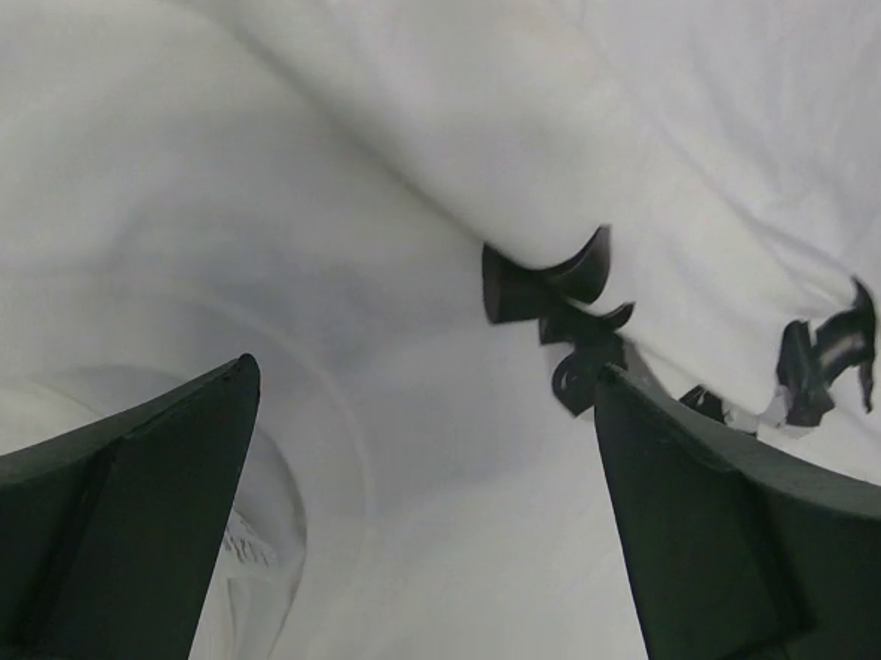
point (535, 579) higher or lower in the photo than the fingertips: lower
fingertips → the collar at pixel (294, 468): 76mm
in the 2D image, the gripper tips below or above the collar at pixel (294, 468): above
